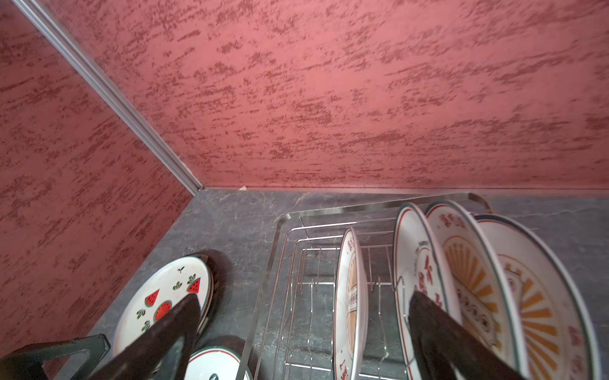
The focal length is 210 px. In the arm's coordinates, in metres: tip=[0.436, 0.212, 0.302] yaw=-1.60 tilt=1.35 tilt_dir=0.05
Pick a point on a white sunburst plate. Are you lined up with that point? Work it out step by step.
White sunburst plate: at (489, 310)
Going straight down, the gripper lands at: (358, 373)
Gap right in the picture ≈ 0.115 m
Gap up in the picture ≈ 0.030 m
Picture right, in the arm's axes = (cos(yaw), sin(yaw)) = (cos(-1.60), sin(-1.60)) = (-0.029, -1.000)
Picture up, in the arm's axes = (-sin(yaw), cos(yaw)) = (1.000, -0.029)
Move = gap right × picture right + gap up × picture up = 0.115 × (-0.029, -1.000) + 0.030 × (1.000, -0.029) = (0.027, -0.116) m
Target = tip + move = (0.436, 0.212) + (0.027, -0.116) = (0.463, 0.096) m
Distance to move = √(0.027² + (-0.116)²) = 0.119 m
Lined up (within 0.02 m)? 0.119 ≥ 0.02, so no
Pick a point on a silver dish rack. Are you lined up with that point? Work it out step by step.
Silver dish rack: at (288, 343)
Going straight down, the gripper lands at: (358, 373)
Gap right in the picture ≈ -0.126 m
Gap up in the picture ≈ 0.067 m
Picture right, in the arm's axes = (cos(yaw), sin(yaw)) = (cos(-1.60), sin(-1.60)) = (-0.029, -1.000)
Picture up, in the arm's axes = (-sin(yaw), cos(yaw)) = (1.000, -0.029)
Move = gap right × picture right + gap up × picture up = -0.126 × (-0.029, -1.000) + 0.067 × (1.000, -0.029) = (0.071, 0.124) m
Target = tip + move = (0.436, 0.212) + (0.071, 0.124) = (0.507, 0.336) m
Distance to move = √(0.071² + 0.124²) = 0.143 m
Lined up (within 0.02 m)? 0.143 ≥ 0.02, so no
